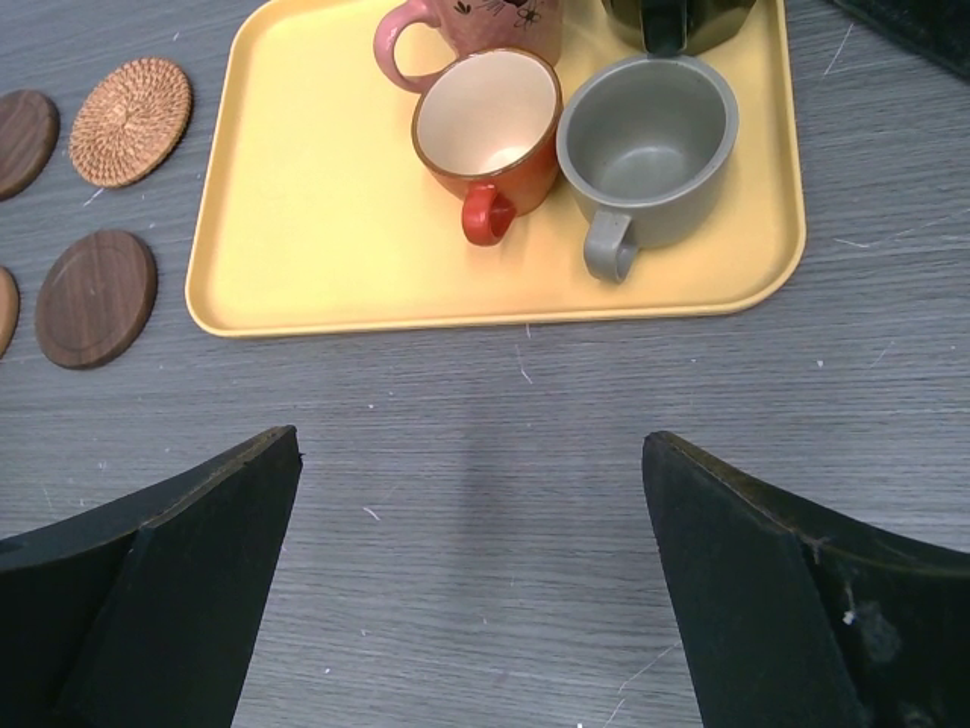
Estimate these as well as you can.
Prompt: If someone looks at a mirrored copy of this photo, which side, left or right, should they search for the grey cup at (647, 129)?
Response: left

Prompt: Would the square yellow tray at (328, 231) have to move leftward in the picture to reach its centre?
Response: no

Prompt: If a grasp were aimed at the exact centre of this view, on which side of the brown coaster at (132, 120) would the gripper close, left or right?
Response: right

